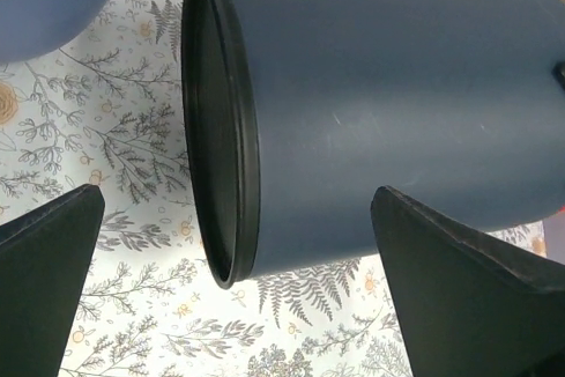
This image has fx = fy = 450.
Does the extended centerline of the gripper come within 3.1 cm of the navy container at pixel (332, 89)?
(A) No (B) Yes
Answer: A
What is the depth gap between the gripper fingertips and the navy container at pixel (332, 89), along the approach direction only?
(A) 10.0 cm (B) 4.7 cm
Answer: A
